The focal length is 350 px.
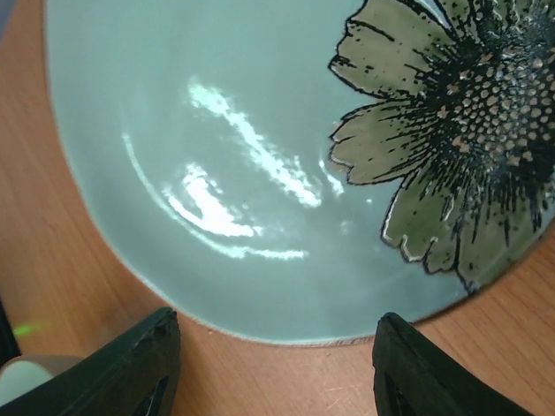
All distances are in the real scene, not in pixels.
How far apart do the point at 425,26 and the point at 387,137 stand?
0.104ft

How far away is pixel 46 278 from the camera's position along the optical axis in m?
0.313

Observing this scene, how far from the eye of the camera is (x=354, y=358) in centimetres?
17.4

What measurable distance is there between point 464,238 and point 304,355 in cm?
12.3

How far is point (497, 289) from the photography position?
14.3 centimetres

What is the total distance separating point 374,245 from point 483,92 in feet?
0.176

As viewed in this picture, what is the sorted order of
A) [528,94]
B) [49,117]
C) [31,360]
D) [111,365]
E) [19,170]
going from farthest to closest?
[19,170] → [49,117] → [31,360] → [528,94] → [111,365]

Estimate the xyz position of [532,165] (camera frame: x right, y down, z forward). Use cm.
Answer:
(6.2, -1.0, 8.4)

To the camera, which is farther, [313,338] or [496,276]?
[313,338]

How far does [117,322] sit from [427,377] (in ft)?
0.841

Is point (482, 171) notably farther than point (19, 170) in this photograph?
No

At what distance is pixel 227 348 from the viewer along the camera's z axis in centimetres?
21.2

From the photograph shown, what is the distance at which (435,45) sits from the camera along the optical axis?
0.095 metres

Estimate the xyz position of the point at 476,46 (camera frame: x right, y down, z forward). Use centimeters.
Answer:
(5.2, -4.2, 8.9)

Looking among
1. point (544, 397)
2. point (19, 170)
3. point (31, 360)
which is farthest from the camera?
point (19, 170)

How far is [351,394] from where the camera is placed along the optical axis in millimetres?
175

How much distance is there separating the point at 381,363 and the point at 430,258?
0.109ft

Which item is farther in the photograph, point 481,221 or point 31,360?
point 31,360

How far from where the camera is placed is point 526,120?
0.084m

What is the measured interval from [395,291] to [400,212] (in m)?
0.024

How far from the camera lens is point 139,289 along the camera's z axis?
0.251 meters

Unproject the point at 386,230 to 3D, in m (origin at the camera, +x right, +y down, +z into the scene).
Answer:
(0.035, 0.007, 0.110)

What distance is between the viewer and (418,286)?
0.103 metres
